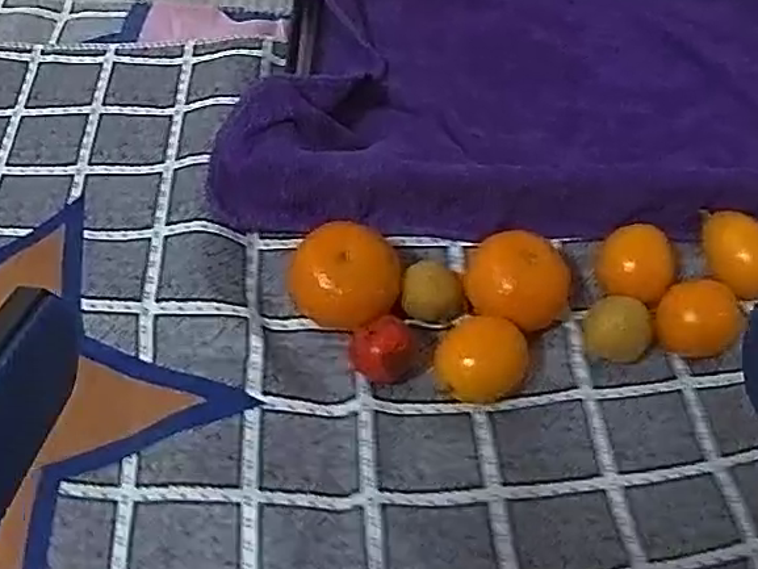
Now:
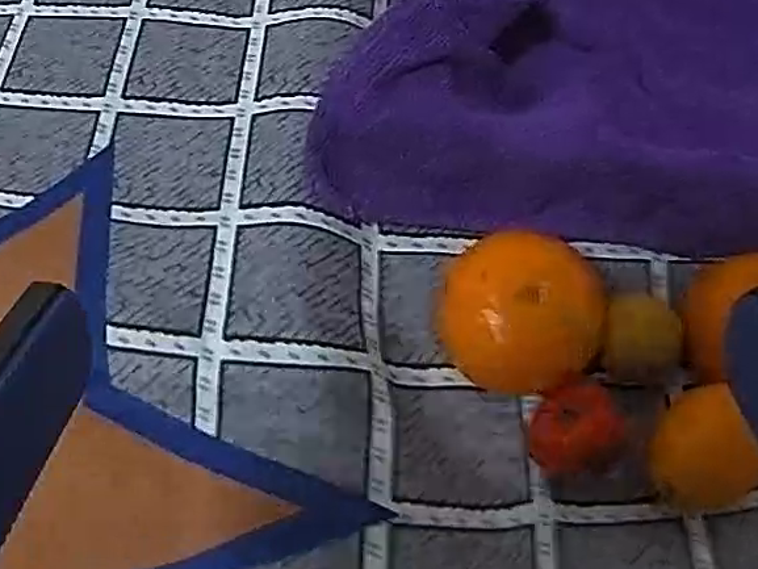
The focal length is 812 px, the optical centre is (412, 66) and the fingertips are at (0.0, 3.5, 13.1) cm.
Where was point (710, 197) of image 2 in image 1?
[486, 199]
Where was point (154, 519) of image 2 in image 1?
[111, 413]
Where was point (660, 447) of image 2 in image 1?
[441, 360]
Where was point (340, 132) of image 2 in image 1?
[226, 172]
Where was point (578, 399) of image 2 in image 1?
[385, 330]
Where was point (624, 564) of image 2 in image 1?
[424, 439]
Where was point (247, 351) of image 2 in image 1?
[170, 308]
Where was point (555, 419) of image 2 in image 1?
[368, 343]
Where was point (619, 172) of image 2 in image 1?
[411, 184]
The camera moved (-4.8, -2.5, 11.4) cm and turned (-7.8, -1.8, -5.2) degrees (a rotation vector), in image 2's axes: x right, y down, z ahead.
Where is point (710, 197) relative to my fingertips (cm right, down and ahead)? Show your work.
Match in image 1: (486, 199)
Lens distortion: too large to triangulate
Depth by eye ≈ 21.0 cm
Right of the camera ≈ 8.2 cm
Down from the camera ≈ 3.6 cm
Offset = (right, down, depth) - fingertips = (8.2, 3.6, 21.0) - (0.0, 3.5, 13.1) = (8.2, 0.1, 7.9) cm
Between the fingers? no
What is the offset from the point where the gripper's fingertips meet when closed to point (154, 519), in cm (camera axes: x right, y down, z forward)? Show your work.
Match in image 1: (111, 413)
Lens distortion: noticeable, but triangulation still works here
Corrected for the turn = (111, 413) rotated by (7.8, 1.8, 5.2) degrees = (129, 260)
Shift in y = 260 - 519 = -259 px
Pixels from centre = 260 - 66 = 194 px
Depth = (focal length * move down - pixels from centre * move ahead) / shift = (812 * (-2.5) - 194 * 11.4) / (-259) = (-2030 - 2211.6) / (-259) = -4241.6 / (-259) = 16.4 cm
Right of the camera ≈ -6.1 cm
Down from the camera ≈ 10.8 cm
Offset = (right, down, depth) - fingertips = (-6.1, 10.8, 16.4) - (0.0, 3.5, 13.1) = (-6.1, 7.3, 3.3) cm
Between the fingers? no
